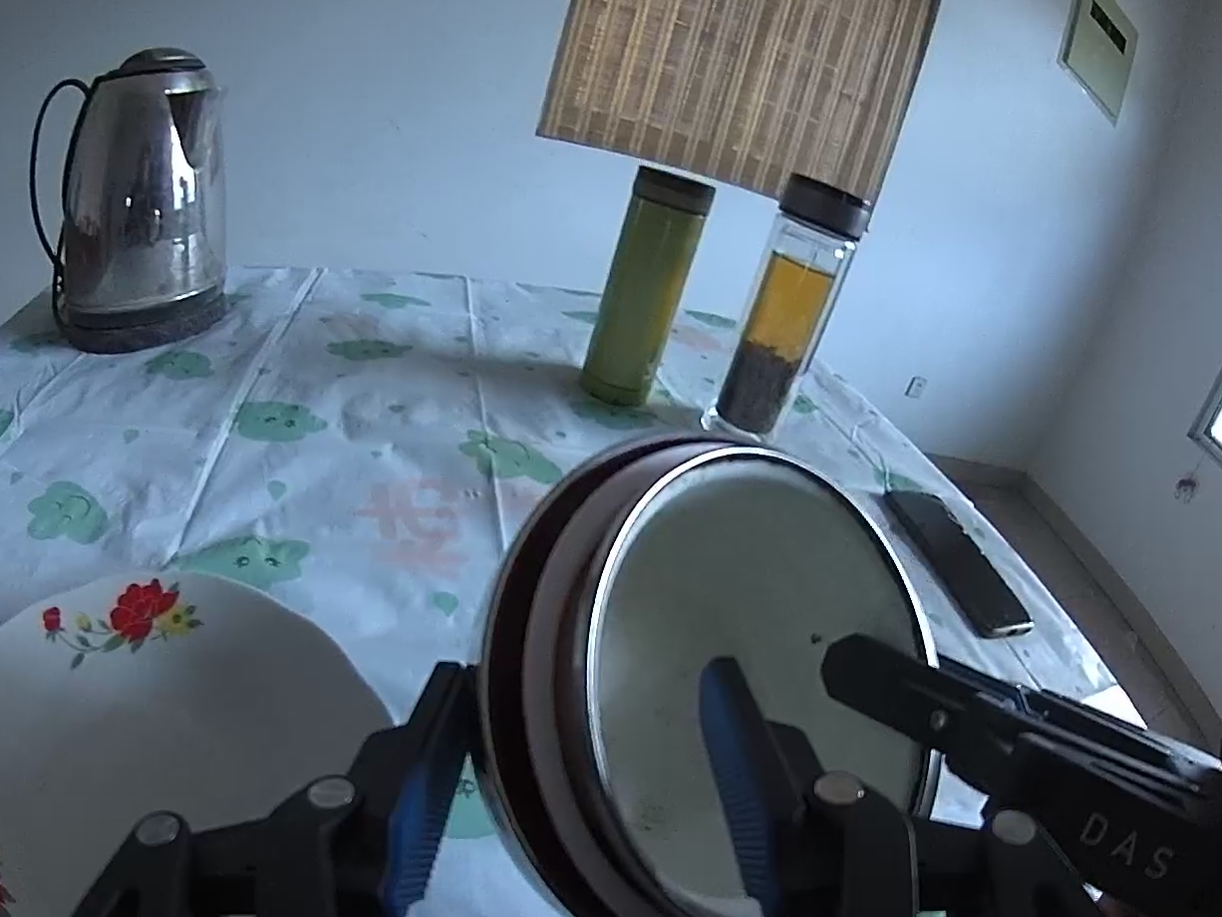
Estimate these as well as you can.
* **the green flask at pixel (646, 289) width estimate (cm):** 6
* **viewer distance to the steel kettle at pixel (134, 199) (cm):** 33
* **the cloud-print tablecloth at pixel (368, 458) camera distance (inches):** 14
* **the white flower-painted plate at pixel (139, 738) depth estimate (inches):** 6
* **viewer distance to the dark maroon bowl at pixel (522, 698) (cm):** 10
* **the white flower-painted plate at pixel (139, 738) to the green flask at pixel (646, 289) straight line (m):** 0.42
